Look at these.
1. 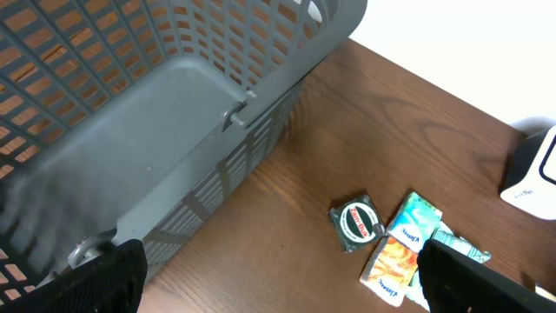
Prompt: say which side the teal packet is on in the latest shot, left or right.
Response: Right

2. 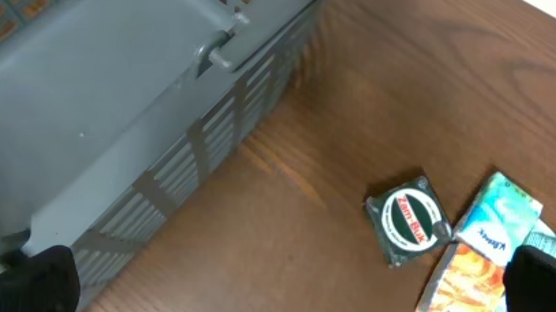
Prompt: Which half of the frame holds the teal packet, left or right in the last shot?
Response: Right

